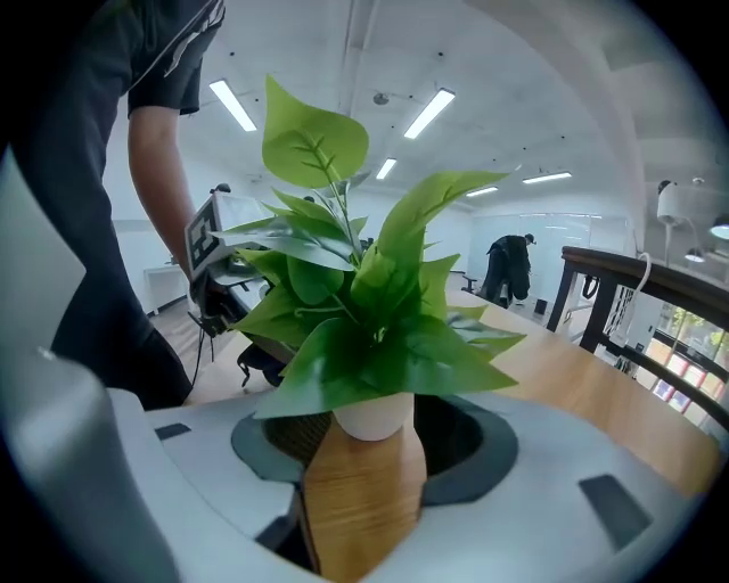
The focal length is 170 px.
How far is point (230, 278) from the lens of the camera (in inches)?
5.56

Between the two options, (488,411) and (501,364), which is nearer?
(488,411)

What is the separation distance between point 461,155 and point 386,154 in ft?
6.058

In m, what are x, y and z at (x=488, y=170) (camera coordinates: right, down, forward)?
(3.149, -3.351, 3.420)

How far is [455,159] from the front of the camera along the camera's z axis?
338.8 centimetres

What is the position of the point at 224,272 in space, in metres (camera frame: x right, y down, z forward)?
(-0.144, -0.023, 0.139)

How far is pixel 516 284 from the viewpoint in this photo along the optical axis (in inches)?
58.45

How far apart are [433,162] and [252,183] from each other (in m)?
5.143

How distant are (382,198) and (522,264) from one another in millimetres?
4278

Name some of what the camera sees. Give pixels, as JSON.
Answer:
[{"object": "pot", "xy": [374, 416]}]

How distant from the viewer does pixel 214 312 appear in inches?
6.04

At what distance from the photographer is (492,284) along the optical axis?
1.596 metres

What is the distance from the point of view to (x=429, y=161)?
11.972 feet

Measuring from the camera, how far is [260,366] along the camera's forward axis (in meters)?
0.165

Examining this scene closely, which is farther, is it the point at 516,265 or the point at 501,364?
the point at 516,265

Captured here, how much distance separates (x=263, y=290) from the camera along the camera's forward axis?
170mm

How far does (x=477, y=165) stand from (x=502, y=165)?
2.139 ft
